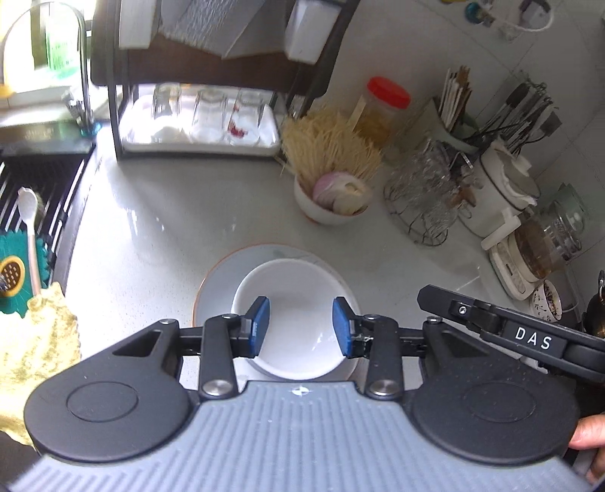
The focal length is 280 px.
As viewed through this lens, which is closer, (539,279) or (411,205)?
(411,205)

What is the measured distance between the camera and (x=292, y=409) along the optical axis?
0.05 meters

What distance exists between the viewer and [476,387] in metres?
0.05

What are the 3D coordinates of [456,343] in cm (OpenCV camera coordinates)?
(5.3, 3.6, 8.2)

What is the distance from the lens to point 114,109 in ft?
0.98

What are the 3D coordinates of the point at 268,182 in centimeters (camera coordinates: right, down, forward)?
(-5.6, -8.9, 45.8)

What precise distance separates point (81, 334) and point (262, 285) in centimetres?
22.8

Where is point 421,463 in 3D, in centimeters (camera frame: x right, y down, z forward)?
(2.1, 4.1, 3.5)

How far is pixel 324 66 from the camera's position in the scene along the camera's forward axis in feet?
1.12

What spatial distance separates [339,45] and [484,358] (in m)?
0.39

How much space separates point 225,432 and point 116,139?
0.44 m

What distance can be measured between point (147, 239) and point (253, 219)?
155mm

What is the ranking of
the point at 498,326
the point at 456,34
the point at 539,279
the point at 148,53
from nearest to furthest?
the point at 498,326 → the point at 148,53 → the point at 456,34 → the point at 539,279

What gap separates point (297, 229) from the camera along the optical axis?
1.403 feet

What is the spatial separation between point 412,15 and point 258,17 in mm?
331

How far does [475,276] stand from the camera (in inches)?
20.90

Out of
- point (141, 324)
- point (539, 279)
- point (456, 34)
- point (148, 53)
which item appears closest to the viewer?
point (141, 324)

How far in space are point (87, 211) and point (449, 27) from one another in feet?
2.41

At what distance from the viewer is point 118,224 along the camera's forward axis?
1.071 feet

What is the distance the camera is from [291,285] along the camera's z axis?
0.31 m

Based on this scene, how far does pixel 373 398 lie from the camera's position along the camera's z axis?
5.7 cm

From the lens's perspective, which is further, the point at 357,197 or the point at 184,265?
the point at 357,197

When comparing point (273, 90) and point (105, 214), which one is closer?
point (105, 214)
